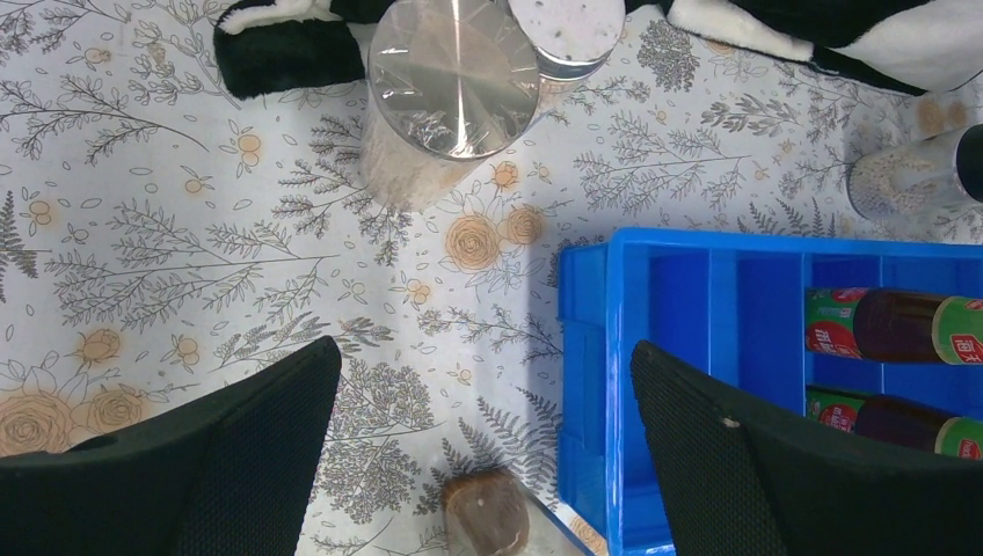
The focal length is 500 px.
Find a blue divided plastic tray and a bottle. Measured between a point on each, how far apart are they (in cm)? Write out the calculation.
Blue divided plastic tray: at (698, 292), depth ~ 34.4 cm
Bottle: at (886, 324), depth ~ 32.3 cm
Offset across the image ~ 11.8 cm
Depth offset = 34.4 - 32.3 = 2.1 cm
Distance = sqrt(offset across the image**2 + depth offset**2) = sqrt(11.8**2 + 2.1**2) = 12.0 cm
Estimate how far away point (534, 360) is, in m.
0.365
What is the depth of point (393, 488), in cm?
33.3
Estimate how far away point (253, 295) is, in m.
0.310
